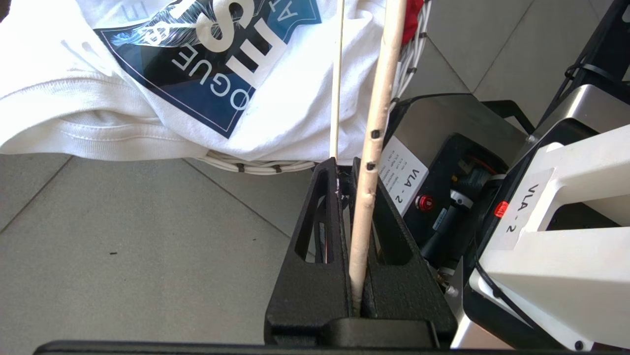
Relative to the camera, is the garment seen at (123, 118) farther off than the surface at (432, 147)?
no
